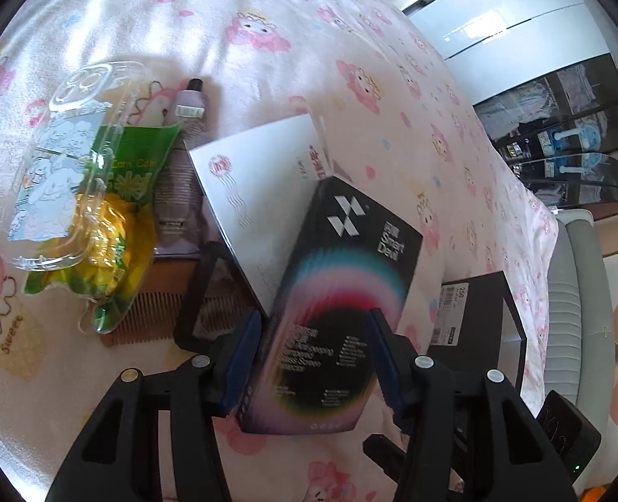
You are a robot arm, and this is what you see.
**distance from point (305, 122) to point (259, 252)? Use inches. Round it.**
4 in or so.

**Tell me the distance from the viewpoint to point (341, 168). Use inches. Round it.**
9 in, roughly.

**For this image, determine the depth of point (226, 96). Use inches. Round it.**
Around 7 in.

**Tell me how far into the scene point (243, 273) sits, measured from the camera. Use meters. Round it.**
Roughly 0.15 m.

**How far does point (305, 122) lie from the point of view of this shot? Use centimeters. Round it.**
It's 16 cm away.

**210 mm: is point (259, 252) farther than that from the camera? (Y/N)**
N

